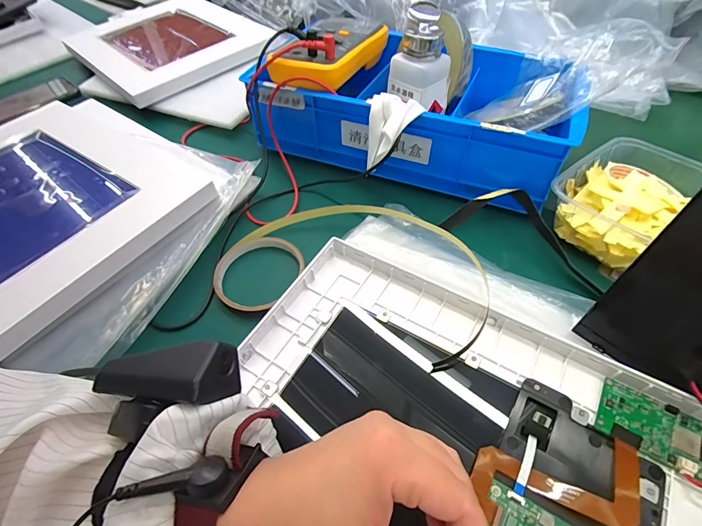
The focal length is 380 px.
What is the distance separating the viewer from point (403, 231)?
1.197 ft

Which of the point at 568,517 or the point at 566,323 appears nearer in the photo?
the point at 568,517

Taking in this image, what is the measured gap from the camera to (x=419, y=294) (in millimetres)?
320

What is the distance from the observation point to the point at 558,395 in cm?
26.1

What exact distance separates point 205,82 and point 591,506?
64.9cm

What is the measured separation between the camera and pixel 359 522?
13.7 centimetres

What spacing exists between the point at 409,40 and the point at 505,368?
1.044 ft

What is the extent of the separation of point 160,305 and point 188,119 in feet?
1.086

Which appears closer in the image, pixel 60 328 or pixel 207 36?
pixel 60 328

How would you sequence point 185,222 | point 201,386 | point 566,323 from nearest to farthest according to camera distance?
point 201,386
point 566,323
point 185,222

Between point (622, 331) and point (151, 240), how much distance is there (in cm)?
38.3

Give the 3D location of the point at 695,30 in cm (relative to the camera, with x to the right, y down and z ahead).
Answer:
(49.0, -33.1, 53.7)

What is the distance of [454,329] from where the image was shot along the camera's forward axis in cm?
29.9

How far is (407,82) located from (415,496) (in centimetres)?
37.0

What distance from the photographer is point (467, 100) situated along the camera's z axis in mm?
486

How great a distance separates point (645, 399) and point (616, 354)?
0.108 feet

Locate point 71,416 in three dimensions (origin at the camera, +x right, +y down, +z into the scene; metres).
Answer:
(-0.140, 0.077, 0.189)

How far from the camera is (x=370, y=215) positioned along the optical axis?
38.5cm

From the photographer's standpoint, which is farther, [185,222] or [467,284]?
[185,222]

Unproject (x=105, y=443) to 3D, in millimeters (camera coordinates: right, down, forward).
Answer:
(-116, 86, 178)

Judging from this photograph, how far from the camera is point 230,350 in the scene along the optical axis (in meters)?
0.191

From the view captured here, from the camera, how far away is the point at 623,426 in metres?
0.247

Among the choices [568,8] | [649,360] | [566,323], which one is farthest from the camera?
[568,8]
